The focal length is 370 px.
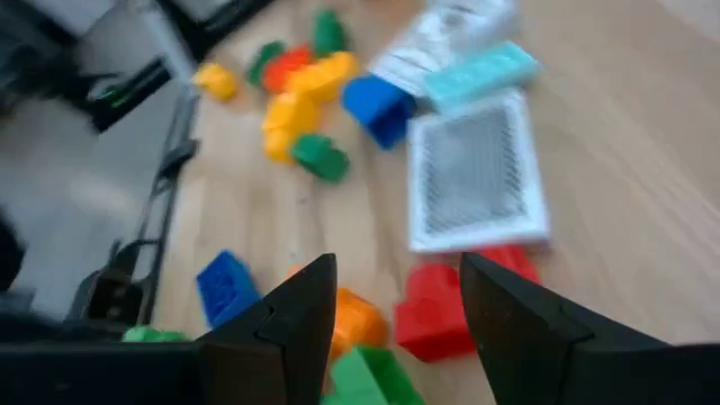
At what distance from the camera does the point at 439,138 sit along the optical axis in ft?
0.705

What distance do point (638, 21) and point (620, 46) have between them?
1.8 centimetres

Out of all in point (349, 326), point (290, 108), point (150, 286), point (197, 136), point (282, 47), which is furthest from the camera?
point (197, 136)

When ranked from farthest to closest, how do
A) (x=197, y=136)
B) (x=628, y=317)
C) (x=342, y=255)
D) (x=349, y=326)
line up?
(x=197, y=136), (x=342, y=255), (x=349, y=326), (x=628, y=317)

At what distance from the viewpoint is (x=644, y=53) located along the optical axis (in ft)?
0.632

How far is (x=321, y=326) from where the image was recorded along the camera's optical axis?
0.082 m

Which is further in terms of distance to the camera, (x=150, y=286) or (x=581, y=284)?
(x=150, y=286)

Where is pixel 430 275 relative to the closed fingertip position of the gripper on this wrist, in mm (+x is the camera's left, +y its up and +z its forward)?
(-21, -14, 59)

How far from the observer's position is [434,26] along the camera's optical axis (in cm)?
26.5

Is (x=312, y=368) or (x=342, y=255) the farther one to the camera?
(x=342, y=255)

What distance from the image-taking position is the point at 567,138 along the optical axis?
19.2 cm

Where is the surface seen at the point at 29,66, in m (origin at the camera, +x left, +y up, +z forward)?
(0.498, 0.204, 0.540)

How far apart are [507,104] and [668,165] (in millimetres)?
79

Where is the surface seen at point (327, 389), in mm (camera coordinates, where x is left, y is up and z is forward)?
(16, -86, 168)

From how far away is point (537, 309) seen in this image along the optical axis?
6.8cm

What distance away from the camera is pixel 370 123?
23.9 cm

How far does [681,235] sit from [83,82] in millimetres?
775

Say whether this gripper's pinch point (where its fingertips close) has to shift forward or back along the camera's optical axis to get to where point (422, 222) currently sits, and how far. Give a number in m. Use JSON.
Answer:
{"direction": "forward", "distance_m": 0.085}

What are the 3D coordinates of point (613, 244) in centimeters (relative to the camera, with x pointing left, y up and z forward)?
(-11.0, -1.8, 15.8)

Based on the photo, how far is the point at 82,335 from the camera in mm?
266

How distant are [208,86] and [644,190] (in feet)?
1.404

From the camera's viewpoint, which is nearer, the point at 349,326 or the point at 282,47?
the point at 349,326

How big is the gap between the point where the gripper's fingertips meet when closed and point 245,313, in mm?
53

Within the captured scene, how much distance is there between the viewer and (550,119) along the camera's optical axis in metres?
0.203

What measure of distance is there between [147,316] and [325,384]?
214 mm

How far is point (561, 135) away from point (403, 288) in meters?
0.119

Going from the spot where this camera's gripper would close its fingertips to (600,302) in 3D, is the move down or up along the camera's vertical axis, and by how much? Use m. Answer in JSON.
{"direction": "down", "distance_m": 0.023}
